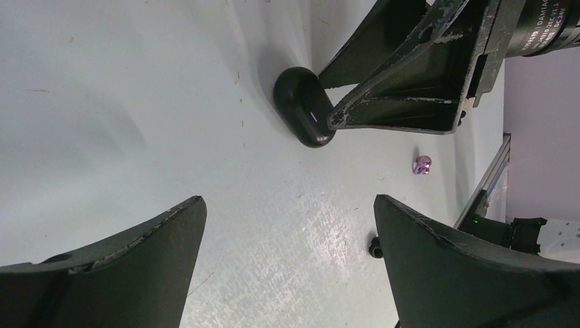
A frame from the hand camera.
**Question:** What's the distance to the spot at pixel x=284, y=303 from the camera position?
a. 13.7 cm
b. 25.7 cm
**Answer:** b. 25.7 cm

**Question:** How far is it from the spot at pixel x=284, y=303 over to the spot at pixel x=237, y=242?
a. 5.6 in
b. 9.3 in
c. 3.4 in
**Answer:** c. 3.4 in

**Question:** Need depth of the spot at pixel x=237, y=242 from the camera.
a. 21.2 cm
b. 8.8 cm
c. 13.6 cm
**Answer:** a. 21.2 cm

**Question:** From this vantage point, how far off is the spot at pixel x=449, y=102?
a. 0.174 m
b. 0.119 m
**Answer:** a. 0.174 m

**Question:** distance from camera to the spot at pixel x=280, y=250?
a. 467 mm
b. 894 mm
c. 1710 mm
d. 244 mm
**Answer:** d. 244 mm

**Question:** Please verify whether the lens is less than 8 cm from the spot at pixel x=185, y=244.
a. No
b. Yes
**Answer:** a. No

